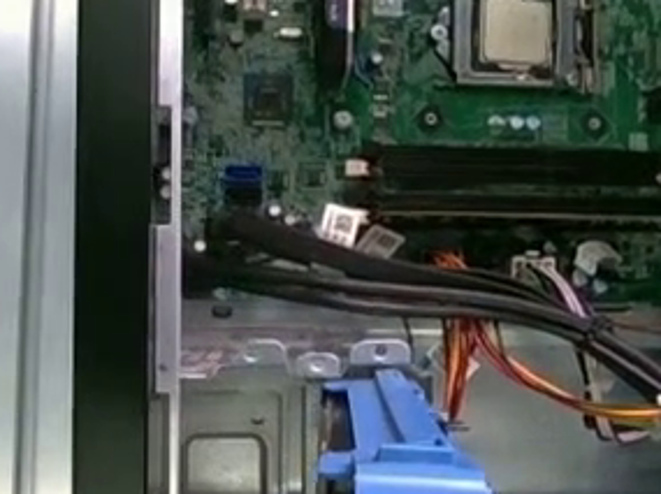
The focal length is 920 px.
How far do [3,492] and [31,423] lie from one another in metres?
0.032

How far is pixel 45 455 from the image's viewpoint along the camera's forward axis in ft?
1.306

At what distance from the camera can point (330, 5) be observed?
0.334 meters

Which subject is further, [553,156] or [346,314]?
[553,156]

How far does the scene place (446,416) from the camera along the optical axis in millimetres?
345

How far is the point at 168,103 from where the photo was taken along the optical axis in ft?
0.807

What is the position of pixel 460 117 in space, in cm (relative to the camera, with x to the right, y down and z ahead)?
(5.7, -5.7, 40.7)

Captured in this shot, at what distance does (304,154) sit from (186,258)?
0.072 meters

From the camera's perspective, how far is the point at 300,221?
0.390 meters

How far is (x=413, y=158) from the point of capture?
0.396 metres

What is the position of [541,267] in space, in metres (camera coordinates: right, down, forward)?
(0.087, 0.009, 0.379)

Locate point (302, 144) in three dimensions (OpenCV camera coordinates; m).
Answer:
(-0.012, -0.044, 0.399)

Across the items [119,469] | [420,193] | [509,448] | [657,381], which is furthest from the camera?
[509,448]

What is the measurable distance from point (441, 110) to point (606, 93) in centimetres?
7.6

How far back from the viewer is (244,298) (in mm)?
392

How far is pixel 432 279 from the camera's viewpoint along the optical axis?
1.092 feet

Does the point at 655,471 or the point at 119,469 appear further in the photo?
the point at 655,471

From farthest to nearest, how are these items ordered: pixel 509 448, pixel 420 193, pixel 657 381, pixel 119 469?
pixel 509 448, pixel 420 193, pixel 657 381, pixel 119 469

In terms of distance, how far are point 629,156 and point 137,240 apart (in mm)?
253

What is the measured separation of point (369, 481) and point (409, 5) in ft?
1.054

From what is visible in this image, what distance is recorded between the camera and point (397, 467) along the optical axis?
0.124 m

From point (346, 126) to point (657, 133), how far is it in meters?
0.142
